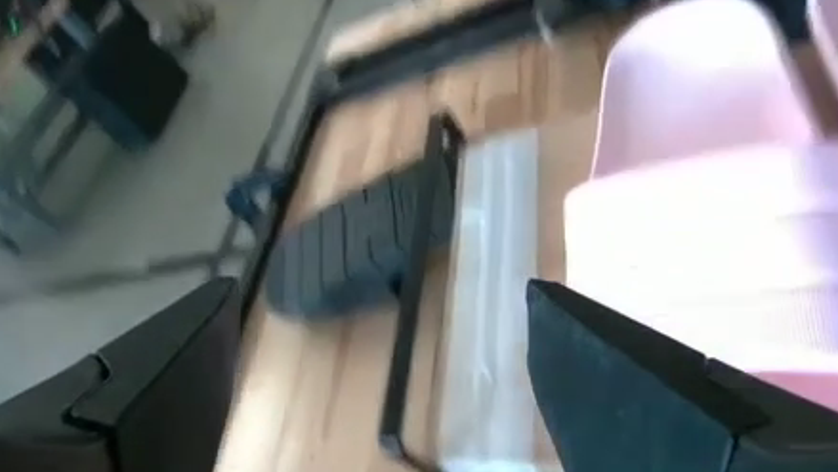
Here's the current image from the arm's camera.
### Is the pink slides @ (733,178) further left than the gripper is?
No

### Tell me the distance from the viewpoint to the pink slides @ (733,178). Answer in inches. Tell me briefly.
The pink slides @ (733,178) has a depth from the camera of 7.6 in.

